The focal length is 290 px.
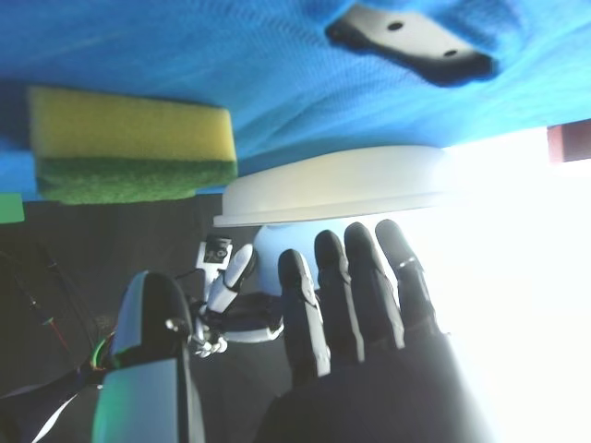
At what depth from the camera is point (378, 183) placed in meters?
0.191

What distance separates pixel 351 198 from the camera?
194 mm

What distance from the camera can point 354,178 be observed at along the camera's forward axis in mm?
195
